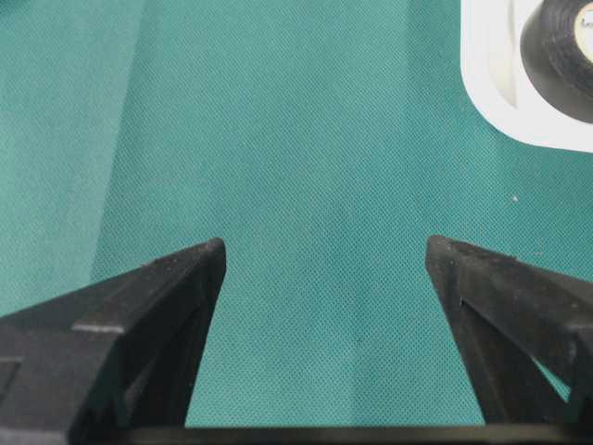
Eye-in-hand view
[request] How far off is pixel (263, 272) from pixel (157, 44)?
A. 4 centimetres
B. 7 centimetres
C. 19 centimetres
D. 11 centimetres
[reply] D. 11 centimetres
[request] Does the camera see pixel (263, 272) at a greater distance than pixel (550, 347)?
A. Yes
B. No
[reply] A. Yes
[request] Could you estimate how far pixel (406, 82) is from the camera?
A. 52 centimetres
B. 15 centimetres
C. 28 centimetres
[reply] C. 28 centimetres
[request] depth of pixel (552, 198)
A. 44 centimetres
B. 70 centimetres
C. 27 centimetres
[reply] C. 27 centimetres
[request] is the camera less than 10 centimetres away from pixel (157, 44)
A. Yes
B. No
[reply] B. No
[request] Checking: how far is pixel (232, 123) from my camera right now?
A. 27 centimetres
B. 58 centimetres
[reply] A. 27 centimetres
